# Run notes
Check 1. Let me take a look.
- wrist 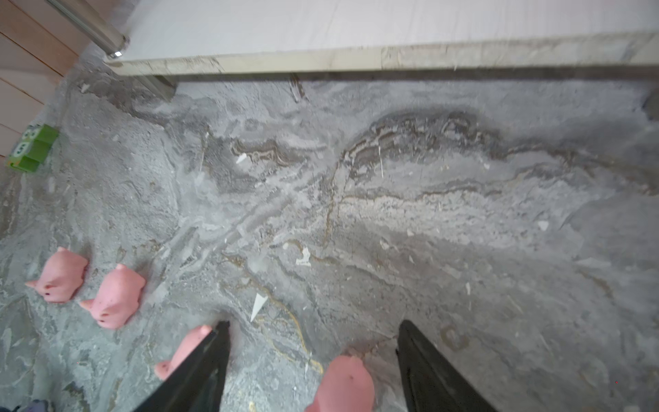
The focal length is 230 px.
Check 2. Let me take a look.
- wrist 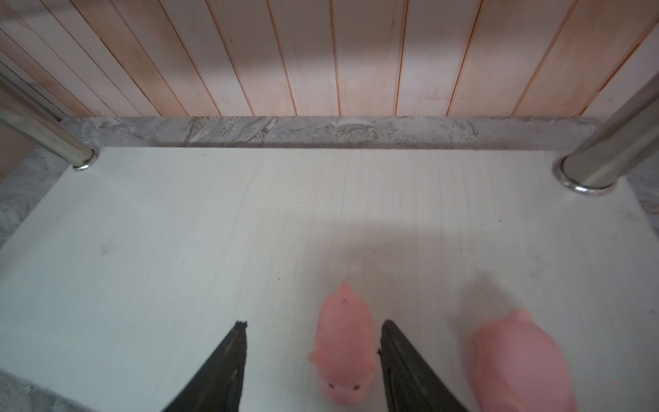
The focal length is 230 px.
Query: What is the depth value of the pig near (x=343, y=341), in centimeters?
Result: 11.1 cm
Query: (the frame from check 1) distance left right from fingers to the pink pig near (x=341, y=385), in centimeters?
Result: 1.4 cm right
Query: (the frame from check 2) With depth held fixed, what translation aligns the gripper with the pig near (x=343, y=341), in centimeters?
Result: 1.2 cm right / 1.8 cm down
